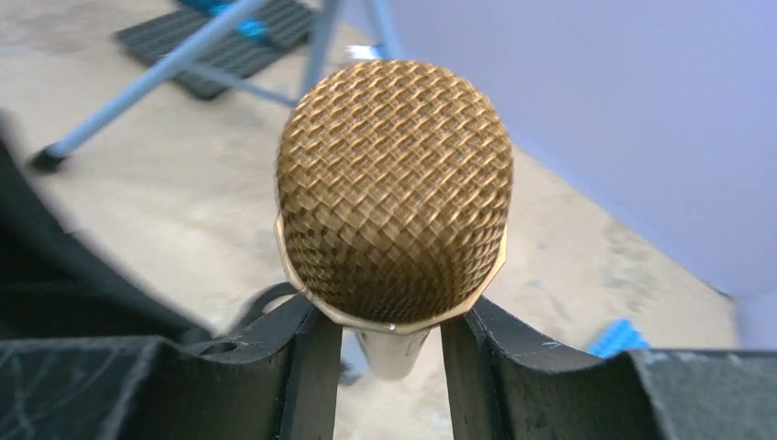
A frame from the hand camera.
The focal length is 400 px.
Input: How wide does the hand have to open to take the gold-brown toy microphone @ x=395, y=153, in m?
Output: 0.055 m
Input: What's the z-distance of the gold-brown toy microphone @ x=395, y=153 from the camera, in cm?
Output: Its depth is about 7.5 cm.
